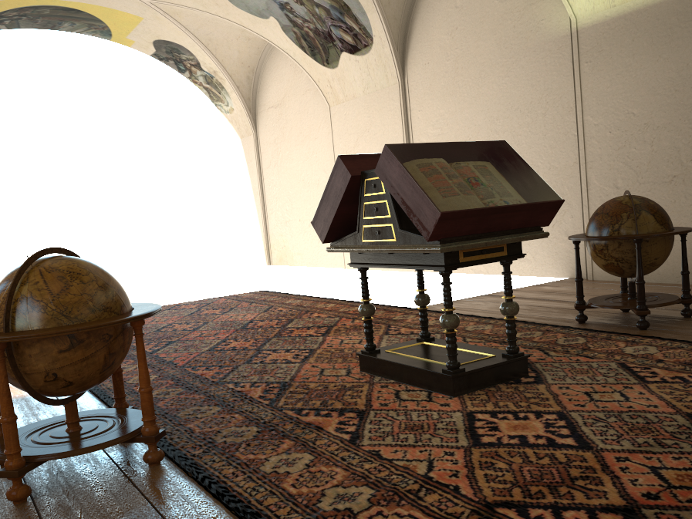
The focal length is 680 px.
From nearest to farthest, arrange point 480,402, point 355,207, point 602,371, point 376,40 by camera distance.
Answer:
point 480,402
point 602,371
point 355,207
point 376,40

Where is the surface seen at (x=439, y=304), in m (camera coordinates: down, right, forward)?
(0.67, 1.37, 10.03)

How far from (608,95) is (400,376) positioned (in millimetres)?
6960

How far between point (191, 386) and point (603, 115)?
25.4 feet

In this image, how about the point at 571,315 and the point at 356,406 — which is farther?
the point at 571,315

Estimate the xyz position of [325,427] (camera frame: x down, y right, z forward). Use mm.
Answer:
(1165, -144, 4727)

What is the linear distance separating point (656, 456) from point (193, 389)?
4.00 metres

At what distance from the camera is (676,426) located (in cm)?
406

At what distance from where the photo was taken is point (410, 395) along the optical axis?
17.3 feet

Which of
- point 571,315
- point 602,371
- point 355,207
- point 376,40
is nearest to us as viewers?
point 602,371

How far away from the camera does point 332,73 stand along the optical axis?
1677cm

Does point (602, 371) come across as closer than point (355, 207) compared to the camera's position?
Yes

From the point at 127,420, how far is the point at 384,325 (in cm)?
441

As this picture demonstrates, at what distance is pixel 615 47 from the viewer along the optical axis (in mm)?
10322

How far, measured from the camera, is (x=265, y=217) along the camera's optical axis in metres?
21.9

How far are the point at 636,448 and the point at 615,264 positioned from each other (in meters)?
3.80

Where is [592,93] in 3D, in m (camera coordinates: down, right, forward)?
(-2.62, 3.90, 10.75)

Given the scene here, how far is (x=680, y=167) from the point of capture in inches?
380

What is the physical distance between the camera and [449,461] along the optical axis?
388 cm

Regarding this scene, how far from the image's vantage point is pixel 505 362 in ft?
17.7

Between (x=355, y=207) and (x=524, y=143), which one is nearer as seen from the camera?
(x=355, y=207)

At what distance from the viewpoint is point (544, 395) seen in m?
4.97

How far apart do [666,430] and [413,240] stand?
2.14m
